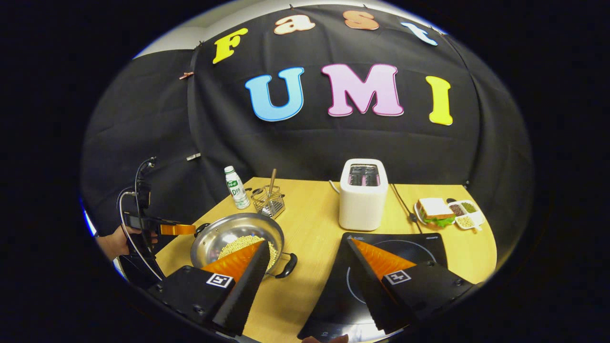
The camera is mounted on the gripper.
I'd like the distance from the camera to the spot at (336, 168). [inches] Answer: 32.1 in
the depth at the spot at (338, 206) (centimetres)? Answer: 54.7 cm
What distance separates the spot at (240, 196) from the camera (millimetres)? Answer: 561 mm
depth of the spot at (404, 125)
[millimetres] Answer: 615 mm
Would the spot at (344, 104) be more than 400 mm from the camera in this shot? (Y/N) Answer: Y
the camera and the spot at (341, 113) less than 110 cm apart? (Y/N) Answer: Y
